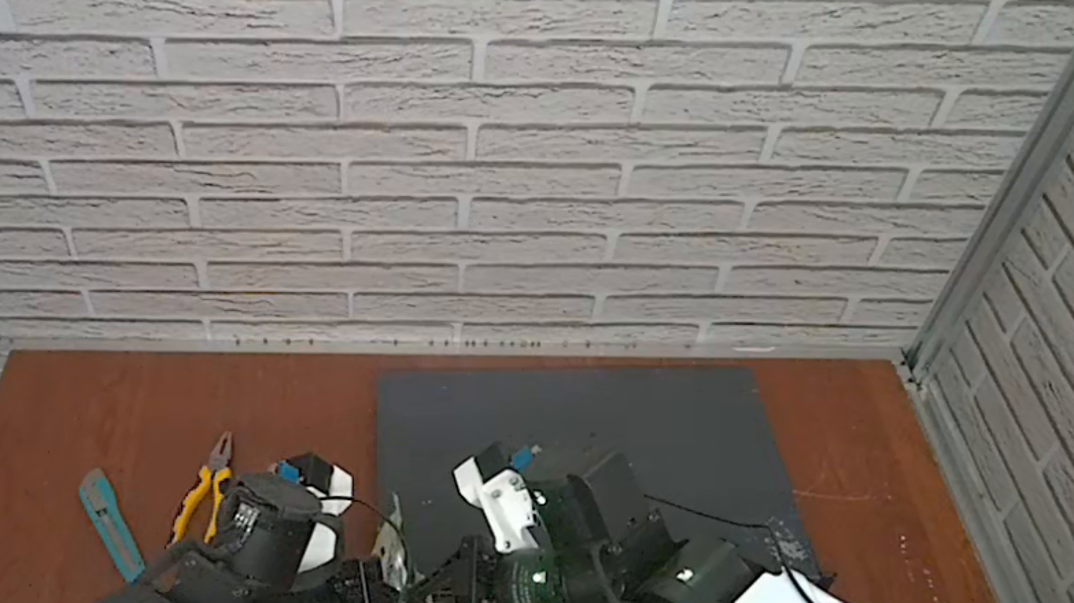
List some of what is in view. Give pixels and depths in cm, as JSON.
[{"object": "teal utility knife", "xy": [107, 509], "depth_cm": 106.5}]
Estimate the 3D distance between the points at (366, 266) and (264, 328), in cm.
16.4
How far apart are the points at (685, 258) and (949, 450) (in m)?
0.404
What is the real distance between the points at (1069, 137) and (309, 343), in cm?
84.9
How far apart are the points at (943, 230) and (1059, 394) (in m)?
0.227
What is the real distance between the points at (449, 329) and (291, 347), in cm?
20.2
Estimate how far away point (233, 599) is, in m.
0.591
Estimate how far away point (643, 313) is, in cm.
123.1
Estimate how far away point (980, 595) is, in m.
1.013
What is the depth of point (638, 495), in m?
0.631
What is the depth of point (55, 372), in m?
1.217
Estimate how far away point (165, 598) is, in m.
0.614
